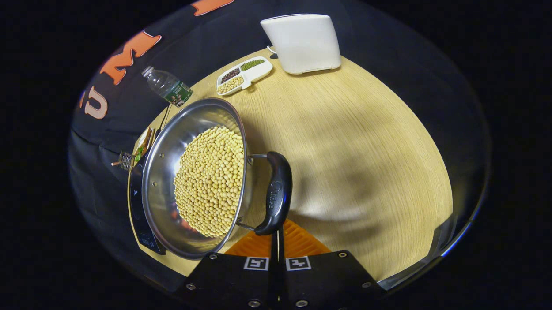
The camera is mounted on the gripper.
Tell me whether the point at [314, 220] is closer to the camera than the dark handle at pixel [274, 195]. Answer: no
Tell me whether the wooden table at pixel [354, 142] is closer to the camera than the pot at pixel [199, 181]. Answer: yes
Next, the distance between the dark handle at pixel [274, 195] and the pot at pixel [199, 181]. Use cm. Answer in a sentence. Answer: The distance from the dark handle at pixel [274, 195] to the pot at pixel [199, 181] is 17.6 cm.
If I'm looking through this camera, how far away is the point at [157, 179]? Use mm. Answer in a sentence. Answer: Seen from the camera, the point at [157, 179] lies at a depth of 222 mm.
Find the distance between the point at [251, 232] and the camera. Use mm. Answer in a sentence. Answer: The distance between the lens and the point at [251, 232] is 104 mm.
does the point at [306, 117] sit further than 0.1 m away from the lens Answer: yes
